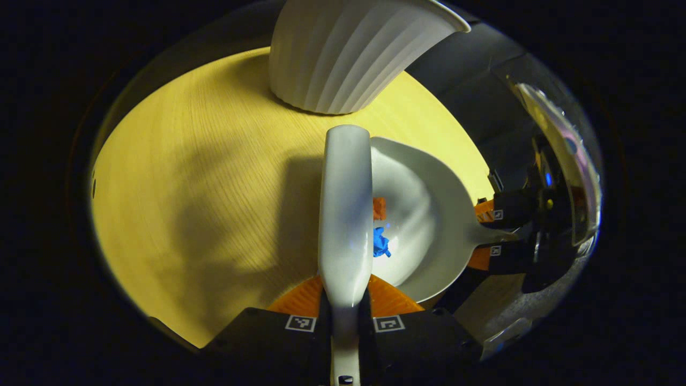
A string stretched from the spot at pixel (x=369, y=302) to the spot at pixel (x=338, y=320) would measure 0.024 m.
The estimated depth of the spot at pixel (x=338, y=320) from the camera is 0.078 m.
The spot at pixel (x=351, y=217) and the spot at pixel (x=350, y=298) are 0.054 m apart.
